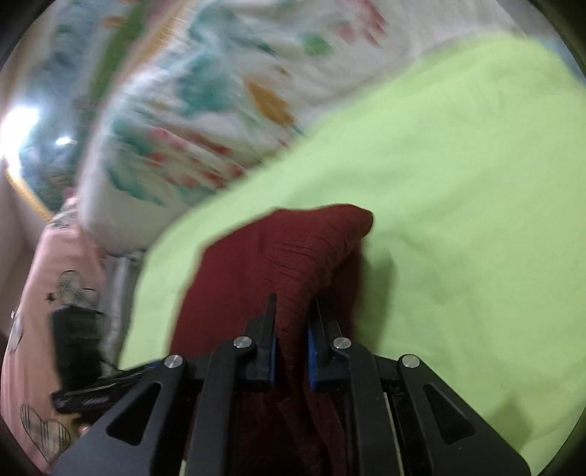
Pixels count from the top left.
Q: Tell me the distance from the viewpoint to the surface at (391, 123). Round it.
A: ~10 inches.
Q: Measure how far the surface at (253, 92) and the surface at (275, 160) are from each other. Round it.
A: ~6 inches.
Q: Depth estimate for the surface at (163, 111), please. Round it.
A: ~14 inches.
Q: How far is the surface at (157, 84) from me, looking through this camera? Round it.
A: ~13 inches.
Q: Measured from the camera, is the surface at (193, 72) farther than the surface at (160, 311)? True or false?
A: False.
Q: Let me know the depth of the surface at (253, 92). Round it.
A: ~14 inches.
